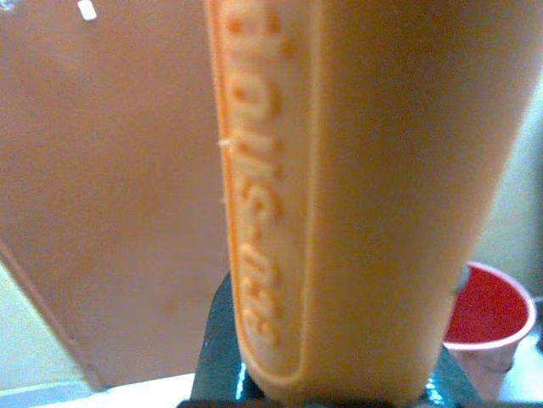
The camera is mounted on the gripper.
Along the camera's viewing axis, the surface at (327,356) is 0.062 metres out.
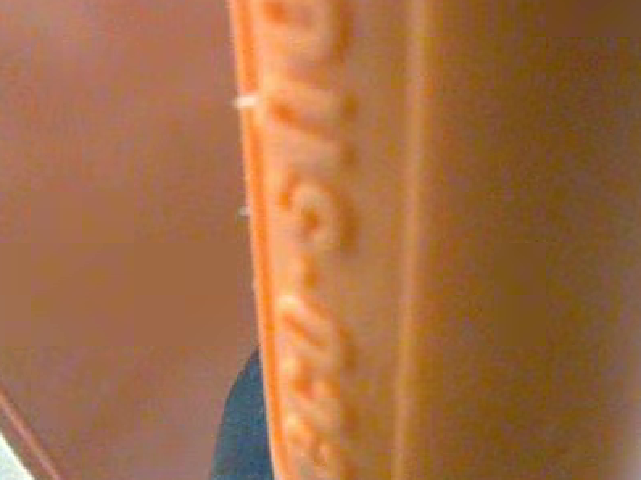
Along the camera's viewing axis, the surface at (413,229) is 0.052 metres out.
